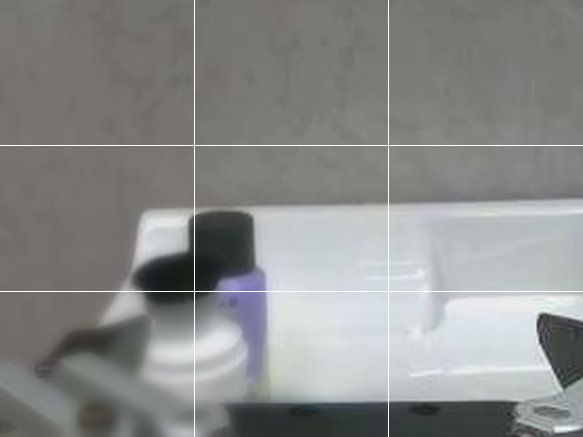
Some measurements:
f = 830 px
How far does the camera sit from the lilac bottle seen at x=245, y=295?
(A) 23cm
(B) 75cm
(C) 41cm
C
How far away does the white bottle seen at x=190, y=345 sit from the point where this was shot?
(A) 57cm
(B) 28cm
B
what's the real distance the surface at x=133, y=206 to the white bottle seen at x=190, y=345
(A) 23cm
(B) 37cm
B
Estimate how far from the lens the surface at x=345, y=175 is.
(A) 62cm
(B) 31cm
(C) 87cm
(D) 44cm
A
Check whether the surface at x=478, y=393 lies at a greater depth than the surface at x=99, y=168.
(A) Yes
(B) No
B
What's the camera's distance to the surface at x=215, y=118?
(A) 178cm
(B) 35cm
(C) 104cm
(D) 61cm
D
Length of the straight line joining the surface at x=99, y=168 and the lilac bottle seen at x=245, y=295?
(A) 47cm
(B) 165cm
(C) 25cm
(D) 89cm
C
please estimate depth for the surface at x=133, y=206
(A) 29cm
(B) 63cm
B
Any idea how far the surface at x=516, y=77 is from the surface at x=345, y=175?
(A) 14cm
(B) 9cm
A
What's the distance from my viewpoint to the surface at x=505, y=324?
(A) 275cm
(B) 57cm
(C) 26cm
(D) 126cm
B
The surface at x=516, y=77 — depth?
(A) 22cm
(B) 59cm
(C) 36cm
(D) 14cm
B
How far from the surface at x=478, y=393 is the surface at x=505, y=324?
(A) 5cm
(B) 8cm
B
